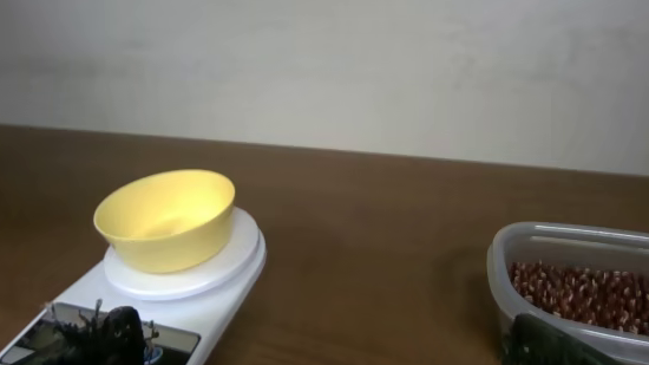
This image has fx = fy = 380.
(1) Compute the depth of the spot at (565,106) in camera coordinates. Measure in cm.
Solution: 52.2
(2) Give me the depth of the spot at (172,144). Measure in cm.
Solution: 70.9
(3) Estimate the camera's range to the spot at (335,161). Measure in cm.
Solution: 61.8
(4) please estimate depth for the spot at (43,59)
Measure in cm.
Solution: 74.3
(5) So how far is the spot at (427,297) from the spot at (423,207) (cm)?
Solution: 15.9
